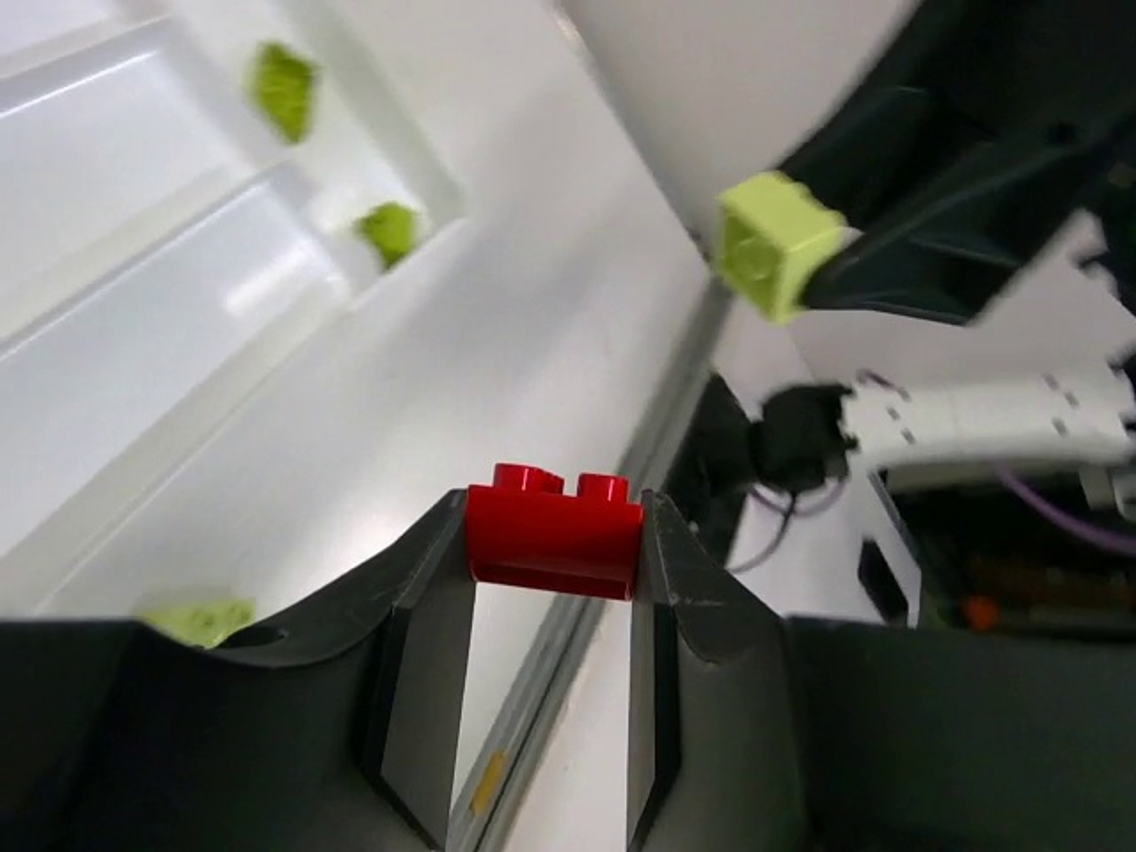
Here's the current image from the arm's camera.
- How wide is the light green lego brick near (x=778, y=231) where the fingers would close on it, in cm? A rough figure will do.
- 3 cm
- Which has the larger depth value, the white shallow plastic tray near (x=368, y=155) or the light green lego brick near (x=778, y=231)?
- The white shallow plastic tray lies farther out.
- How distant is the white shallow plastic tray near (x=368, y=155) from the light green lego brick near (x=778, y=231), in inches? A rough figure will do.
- It's about 14 in.
